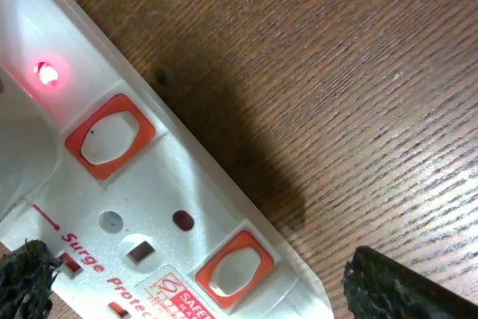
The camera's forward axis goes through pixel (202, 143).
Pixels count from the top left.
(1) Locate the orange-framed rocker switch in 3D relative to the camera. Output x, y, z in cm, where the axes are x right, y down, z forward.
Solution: (-2.5, -0.2, 8.7)
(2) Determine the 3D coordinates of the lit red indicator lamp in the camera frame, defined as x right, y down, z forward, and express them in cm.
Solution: (-4.2, -1.9, 8.3)
